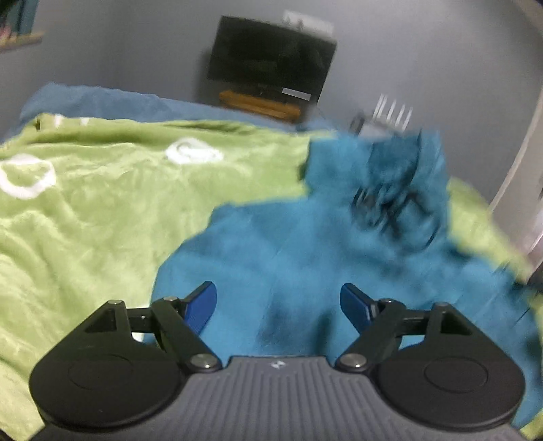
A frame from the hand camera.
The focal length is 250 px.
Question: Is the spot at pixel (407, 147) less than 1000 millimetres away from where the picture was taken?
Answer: Yes.

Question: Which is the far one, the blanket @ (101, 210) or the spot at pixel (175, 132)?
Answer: The spot at pixel (175, 132).

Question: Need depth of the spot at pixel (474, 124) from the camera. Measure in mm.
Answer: 1531 millimetres.

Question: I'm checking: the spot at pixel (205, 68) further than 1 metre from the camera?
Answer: Yes.

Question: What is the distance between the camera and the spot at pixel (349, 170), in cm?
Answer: 41.5 centimetres.

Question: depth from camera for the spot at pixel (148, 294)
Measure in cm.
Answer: 21.7 centimetres.

